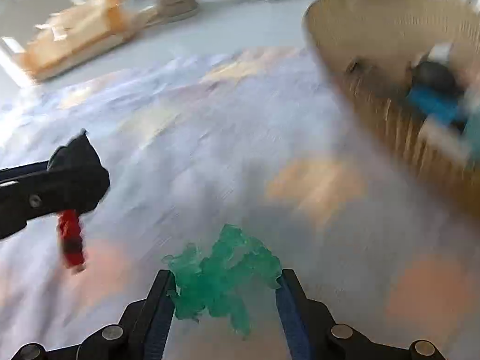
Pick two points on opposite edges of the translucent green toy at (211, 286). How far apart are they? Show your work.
Real size ≈ 4.2 cm
Opposite edges: (192, 318), (245, 234)
Size in pixels = √((245 - 192)² + (318 - 234)²) = 99 px
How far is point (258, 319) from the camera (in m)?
0.122
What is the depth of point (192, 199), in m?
0.168
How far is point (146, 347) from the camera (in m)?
0.071
